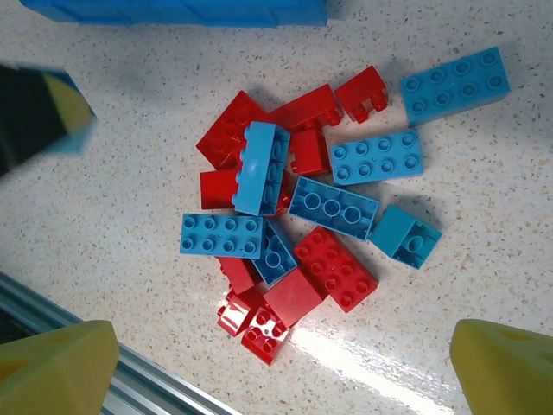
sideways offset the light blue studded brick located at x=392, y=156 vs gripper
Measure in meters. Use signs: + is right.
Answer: +0.080
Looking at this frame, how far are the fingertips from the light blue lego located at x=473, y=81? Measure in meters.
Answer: 0.220
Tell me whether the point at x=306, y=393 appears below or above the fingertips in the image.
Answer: below
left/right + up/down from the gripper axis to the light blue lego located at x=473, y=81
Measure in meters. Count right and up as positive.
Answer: [+0.128, +0.051]
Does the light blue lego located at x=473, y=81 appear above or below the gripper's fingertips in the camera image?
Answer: above
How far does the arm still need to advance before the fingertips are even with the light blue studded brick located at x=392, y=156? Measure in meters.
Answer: 0.167
